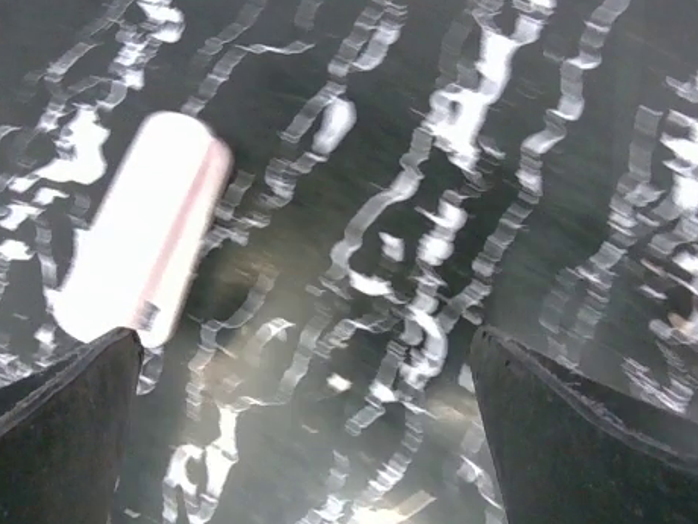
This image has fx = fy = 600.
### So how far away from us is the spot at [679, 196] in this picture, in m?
0.267 meters

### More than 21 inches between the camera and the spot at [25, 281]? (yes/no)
no

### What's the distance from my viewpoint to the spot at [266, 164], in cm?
28.6 centimeters

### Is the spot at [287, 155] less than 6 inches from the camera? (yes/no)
no

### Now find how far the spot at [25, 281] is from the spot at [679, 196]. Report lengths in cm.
31.5 centimeters

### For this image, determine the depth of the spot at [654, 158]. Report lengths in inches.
10.6 inches

